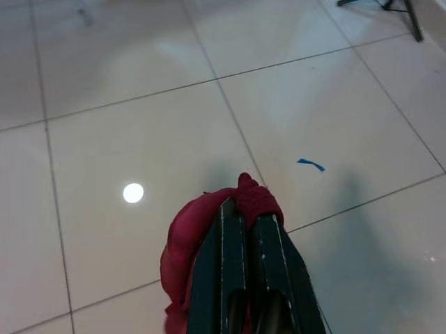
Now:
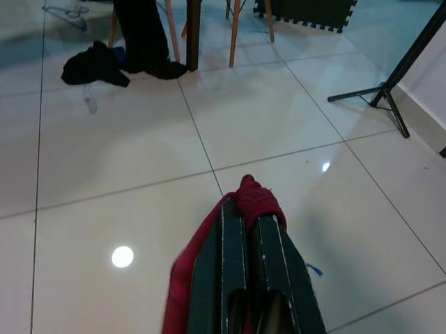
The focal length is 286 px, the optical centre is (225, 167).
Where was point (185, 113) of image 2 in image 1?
[186, 20]
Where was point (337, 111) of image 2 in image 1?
[347, 15]
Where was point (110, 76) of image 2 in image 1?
out of view
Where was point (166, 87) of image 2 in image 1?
out of view
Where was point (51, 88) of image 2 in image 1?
out of view
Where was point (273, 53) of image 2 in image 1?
out of view
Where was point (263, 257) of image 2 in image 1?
on the gripper
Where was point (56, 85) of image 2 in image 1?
out of view
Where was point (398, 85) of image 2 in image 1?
out of view
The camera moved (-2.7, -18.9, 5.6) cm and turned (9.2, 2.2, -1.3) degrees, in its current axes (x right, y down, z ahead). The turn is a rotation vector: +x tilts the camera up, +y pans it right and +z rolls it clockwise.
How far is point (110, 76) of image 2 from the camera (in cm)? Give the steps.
In image 1: out of view, so can't triangulate
Estimated depth ≈ 121.6 cm
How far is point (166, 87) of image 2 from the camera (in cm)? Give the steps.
In image 1: out of view, so can't triangulate
Estimated depth ≈ 123.5 cm
